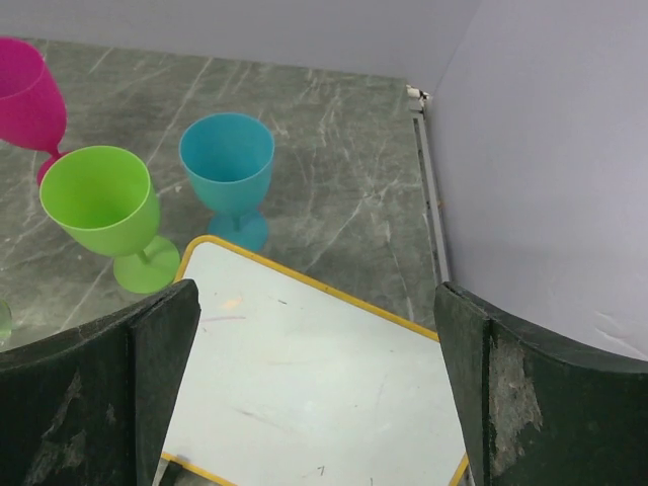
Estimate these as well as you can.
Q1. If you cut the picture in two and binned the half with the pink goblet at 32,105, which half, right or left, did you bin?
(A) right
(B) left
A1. (B)

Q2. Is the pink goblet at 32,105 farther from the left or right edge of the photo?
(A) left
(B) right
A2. (B)

